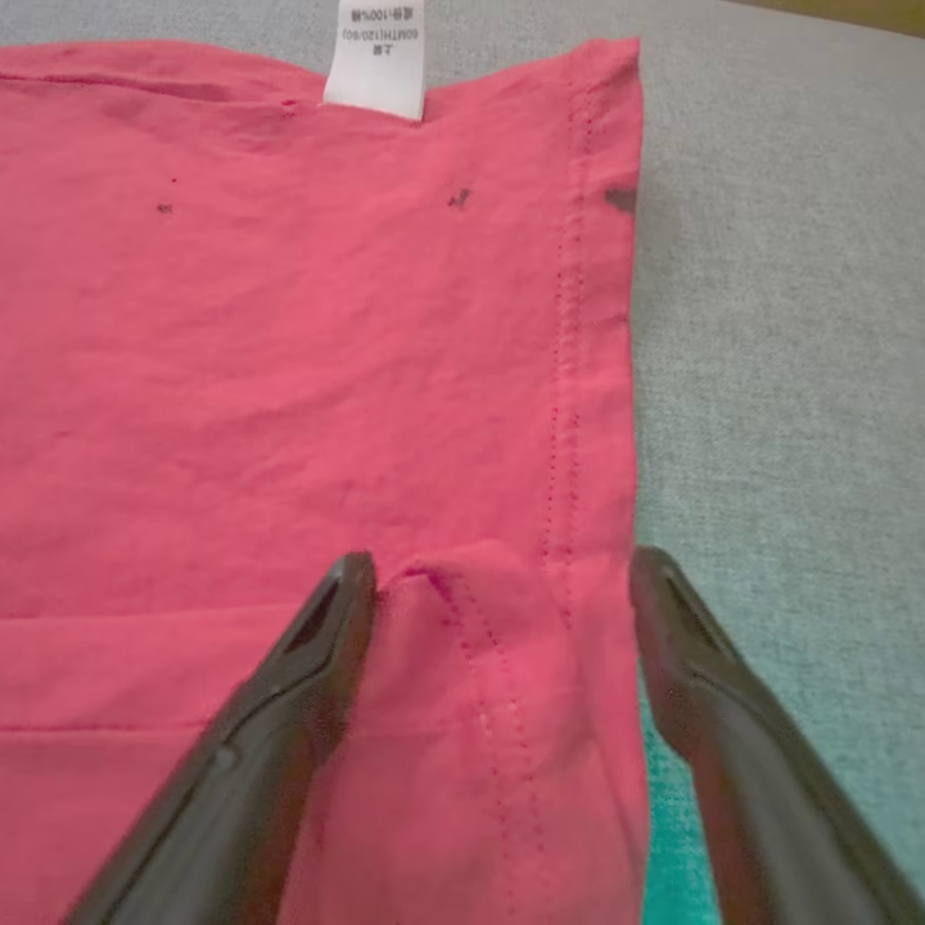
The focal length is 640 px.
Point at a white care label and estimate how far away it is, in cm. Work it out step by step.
Location: (378, 68)
Edges: (335, 49), (423, 60)
Size in the image = √((423 − 335)² + (60 − 49)²) = 89 px
Real size ≈ 2.4 cm
Distance from the camera = focal length × real size / size in the image = 640 × 2.4 / 89 = 17.3 cm
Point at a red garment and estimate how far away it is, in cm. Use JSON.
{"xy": [144, 332], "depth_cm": 13.3}
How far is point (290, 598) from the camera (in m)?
0.109
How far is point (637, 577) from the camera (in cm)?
9.6
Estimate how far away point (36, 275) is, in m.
0.138
